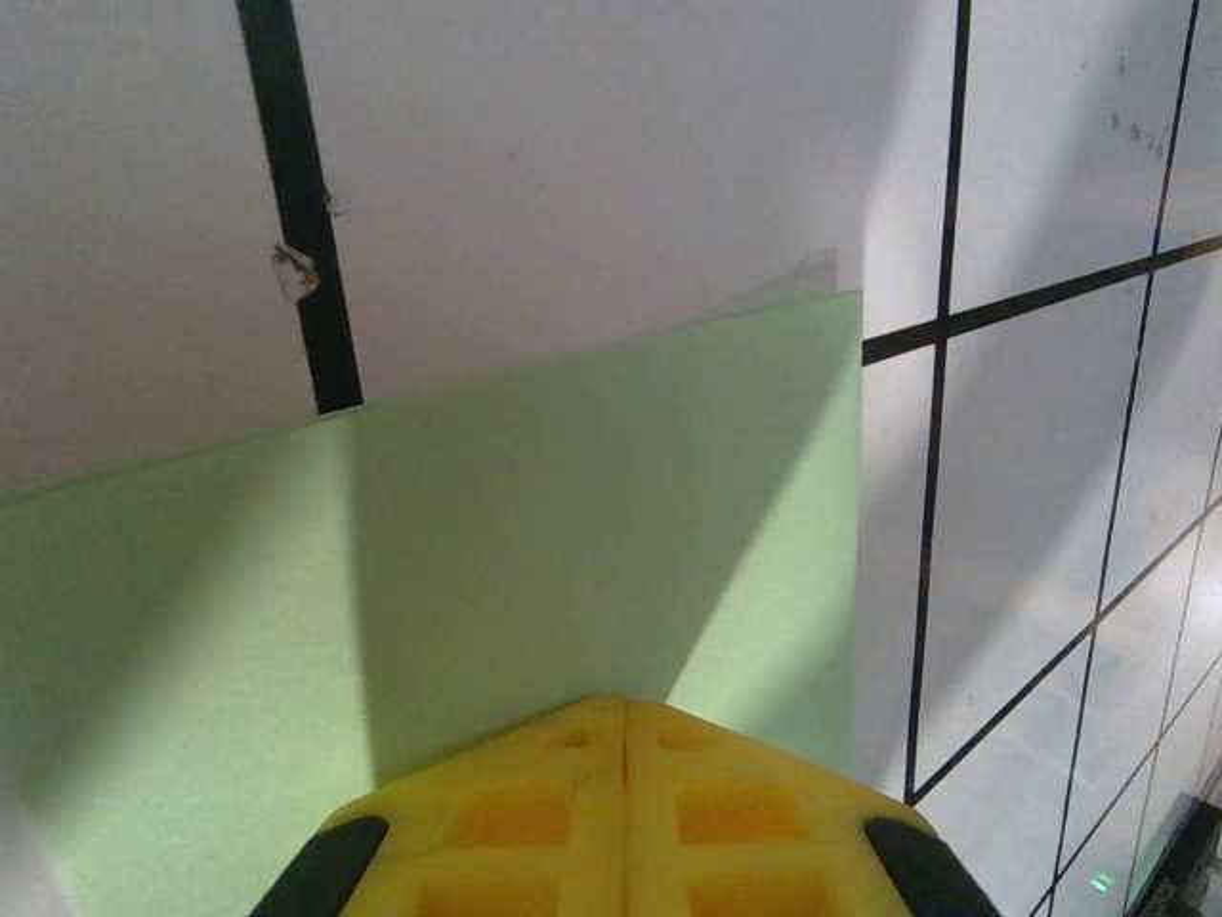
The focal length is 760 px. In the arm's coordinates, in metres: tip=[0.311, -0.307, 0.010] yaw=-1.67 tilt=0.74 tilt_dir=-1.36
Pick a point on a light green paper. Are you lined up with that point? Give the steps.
Light green paper: at (264, 625)
Going straight down, the gripper lands at: (614, 734)
Gap right in the picture ≈ -0.039 m
Gap up in the picture ≈ 0.028 m
Picture right, in the arm's axes = (cos(yaw), sin(yaw)) = (cos(-1.67), sin(-1.67)) = (-0.099, -0.995)
Picture up, in the arm's axes = (-sin(yaw), cos(yaw)) = (0.995, -0.099)
Move = gap right × picture right + gap up × picture up = -0.039 × (-0.099, -0.995) + 0.028 × (0.995, -0.099) = (0.032, 0.036) m
Goal = tip + move = (0.311, -0.307) + (0.032, 0.036) = (0.343, -0.271) m
Length of the move = √(0.032² + 0.036²) = 0.048 m
Lined up (within 0.02 m)? 0.048 ≥ 0.02, so no
